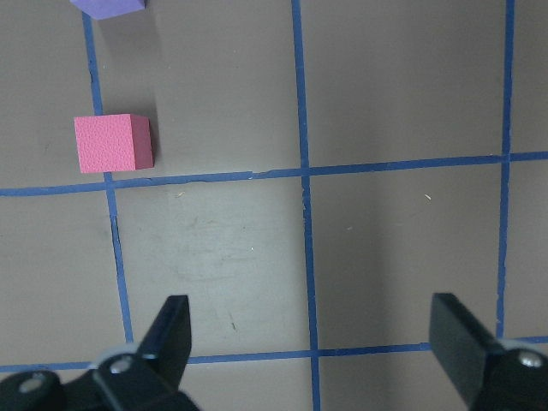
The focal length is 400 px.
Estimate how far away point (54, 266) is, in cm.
50.7
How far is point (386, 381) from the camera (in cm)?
52.9
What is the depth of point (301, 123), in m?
0.47
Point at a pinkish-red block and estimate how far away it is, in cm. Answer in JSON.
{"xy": [113, 143], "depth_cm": 42.1}
